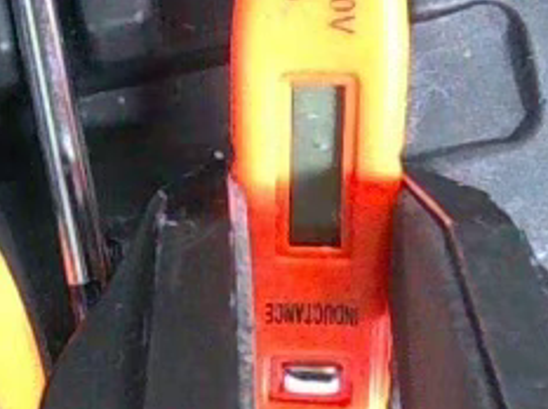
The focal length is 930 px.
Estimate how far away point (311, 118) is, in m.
0.089
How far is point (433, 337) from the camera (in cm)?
7.6
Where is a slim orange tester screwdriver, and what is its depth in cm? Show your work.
Location: (323, 12)
Edge pixels: (234, 59), (408, 59)
Apparent span = 408 - 234 = 174 px
Actual span ≈ 1.7 cm
Distance from the camera = focal length · actual span / apparent span = 930 · 1.7 / 174 = 9.1 cm
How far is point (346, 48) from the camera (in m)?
0.087
